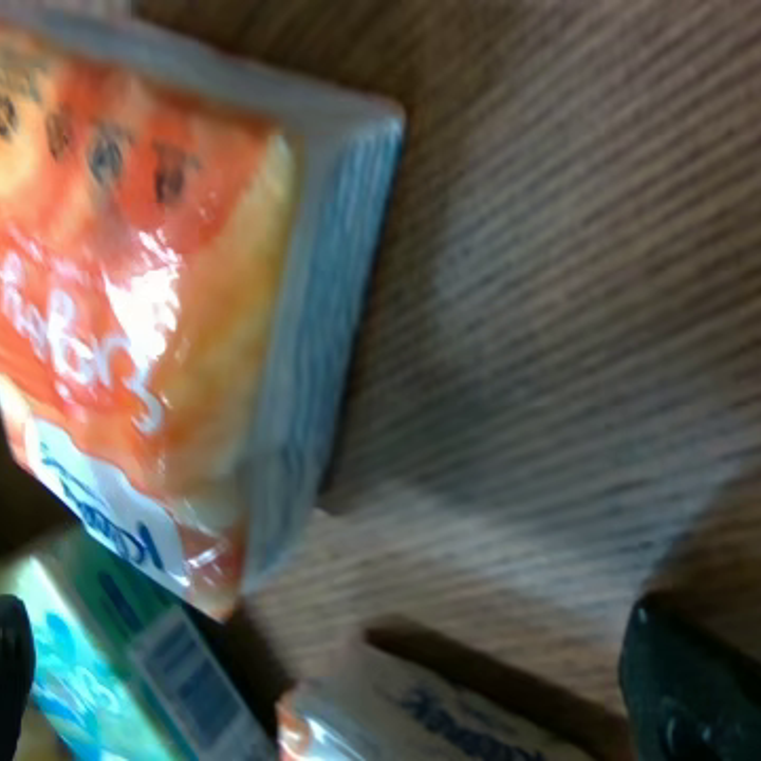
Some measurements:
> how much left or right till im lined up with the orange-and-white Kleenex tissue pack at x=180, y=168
15 millimeters left.
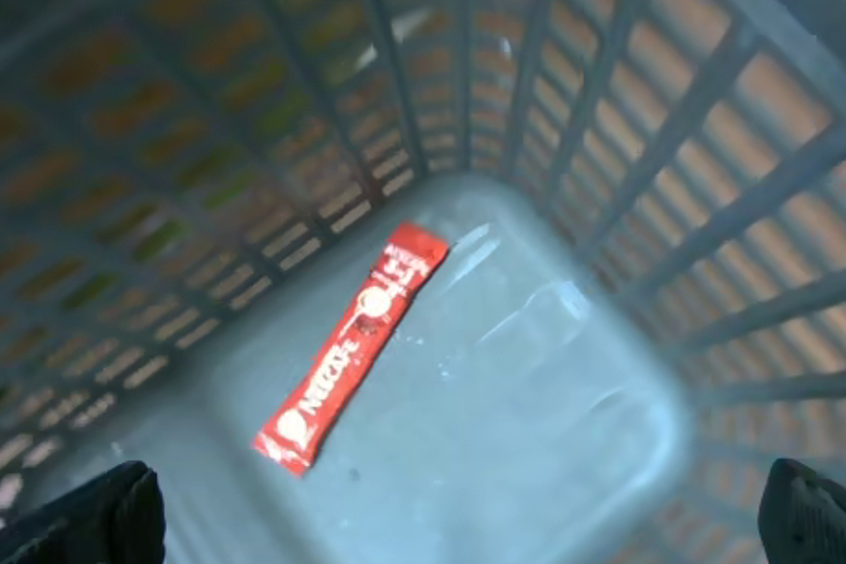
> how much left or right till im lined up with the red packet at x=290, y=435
98 millimeters left.
